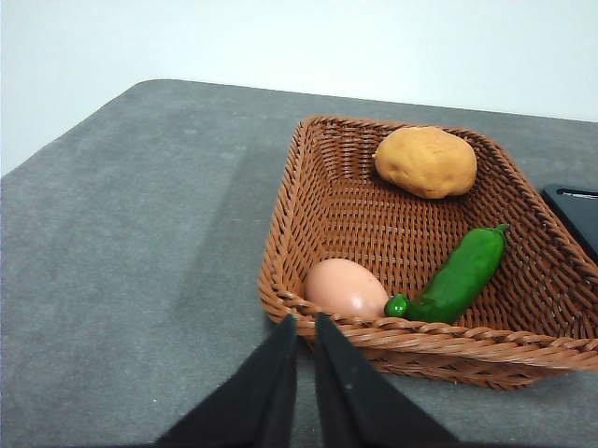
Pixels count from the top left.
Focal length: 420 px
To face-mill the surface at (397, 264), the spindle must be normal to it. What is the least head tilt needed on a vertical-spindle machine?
0 degrees
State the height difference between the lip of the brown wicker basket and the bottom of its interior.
5.2 cm
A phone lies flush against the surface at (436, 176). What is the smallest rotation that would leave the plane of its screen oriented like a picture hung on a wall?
1 degree
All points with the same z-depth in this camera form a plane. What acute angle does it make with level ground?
57 degrees
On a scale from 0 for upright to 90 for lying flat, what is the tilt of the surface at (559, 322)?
24 degrees
